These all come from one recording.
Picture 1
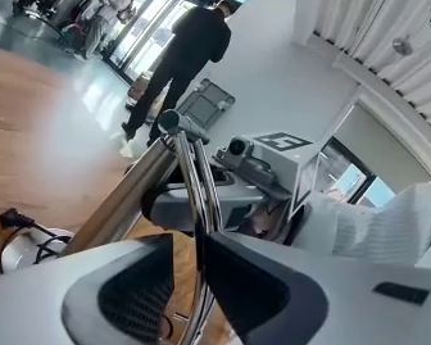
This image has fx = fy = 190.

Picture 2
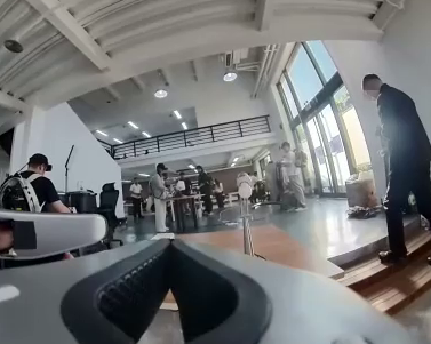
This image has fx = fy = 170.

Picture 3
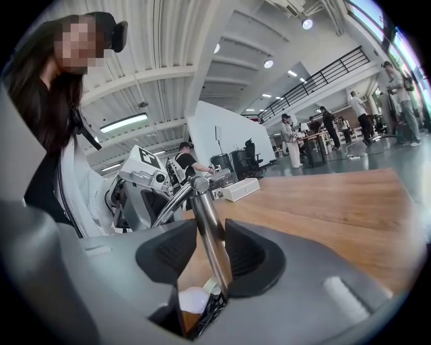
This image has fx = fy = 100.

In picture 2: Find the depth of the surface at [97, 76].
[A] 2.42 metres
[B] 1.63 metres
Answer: B
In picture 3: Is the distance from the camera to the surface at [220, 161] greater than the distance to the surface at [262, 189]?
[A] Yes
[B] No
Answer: A
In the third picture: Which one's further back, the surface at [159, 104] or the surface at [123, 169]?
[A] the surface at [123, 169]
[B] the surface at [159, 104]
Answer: B
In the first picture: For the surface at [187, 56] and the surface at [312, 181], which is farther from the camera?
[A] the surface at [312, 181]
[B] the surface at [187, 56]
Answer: B
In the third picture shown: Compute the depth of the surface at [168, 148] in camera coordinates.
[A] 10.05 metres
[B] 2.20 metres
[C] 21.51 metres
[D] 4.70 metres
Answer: D
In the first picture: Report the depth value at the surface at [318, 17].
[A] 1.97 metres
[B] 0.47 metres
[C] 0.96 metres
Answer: A
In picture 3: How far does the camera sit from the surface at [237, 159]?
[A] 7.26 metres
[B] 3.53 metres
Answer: B
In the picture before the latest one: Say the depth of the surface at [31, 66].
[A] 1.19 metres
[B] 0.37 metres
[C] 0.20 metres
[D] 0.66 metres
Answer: A
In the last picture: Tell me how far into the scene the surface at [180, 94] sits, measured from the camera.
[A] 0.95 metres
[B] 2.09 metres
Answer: B
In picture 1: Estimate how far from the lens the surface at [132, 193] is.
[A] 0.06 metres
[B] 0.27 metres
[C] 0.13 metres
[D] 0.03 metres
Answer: C
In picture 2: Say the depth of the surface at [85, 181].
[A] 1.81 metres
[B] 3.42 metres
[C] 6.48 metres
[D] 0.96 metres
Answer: B
